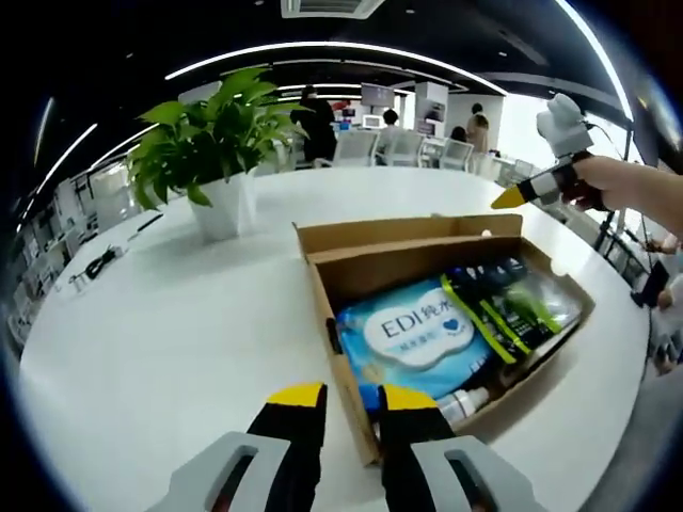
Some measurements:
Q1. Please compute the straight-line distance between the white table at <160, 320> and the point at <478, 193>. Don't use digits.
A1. ninety-nine centimetres

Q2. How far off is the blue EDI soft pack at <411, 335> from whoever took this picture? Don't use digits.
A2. nineteen centimetres

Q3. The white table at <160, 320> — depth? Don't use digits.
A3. twenty-four centimetres

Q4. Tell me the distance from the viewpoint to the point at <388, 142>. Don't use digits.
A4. two hundred nineteen centimetres

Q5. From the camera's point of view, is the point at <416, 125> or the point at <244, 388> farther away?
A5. the point at <416, 125>

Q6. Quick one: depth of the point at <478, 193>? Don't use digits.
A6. seventy-three centimetres

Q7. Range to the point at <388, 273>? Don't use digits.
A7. twenty-two centimetres

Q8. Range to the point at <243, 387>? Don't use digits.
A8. nineteen centimetres

